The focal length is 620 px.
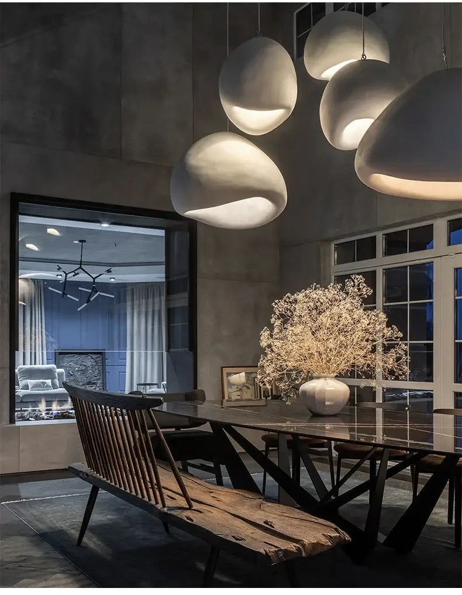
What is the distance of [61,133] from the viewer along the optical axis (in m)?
6.59

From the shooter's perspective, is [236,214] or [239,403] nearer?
[236,214]

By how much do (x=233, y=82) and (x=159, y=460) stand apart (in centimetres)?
247

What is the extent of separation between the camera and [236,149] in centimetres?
315

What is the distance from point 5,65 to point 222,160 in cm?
429

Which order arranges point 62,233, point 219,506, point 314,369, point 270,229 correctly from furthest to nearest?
point 270,229, point 62,233, point 314,369, point 219,506

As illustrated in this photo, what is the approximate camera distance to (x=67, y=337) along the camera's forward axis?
656 cm

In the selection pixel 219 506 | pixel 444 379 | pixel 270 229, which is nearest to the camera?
pixel 219 506

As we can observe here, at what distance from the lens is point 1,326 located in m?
6.10

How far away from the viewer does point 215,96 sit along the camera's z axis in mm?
7645

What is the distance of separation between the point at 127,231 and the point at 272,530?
205 inches

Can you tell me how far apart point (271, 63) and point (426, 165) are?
4.49 feet

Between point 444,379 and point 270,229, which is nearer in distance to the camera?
point 444,379

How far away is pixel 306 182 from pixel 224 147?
4477 mm

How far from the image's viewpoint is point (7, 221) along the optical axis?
6.20 metres

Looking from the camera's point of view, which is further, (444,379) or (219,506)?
(444,379)

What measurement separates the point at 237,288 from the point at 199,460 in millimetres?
2254

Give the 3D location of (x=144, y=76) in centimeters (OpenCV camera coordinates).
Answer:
(-101, -257, 717)

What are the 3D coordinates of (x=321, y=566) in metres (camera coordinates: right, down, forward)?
(0.47, 1.38, 3.17)

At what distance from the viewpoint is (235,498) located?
2.84 metres

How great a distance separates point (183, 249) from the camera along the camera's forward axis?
736cm

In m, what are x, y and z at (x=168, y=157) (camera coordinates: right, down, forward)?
(-0.73, -1.65, 7.27)

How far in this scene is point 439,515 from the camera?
14.1 ft
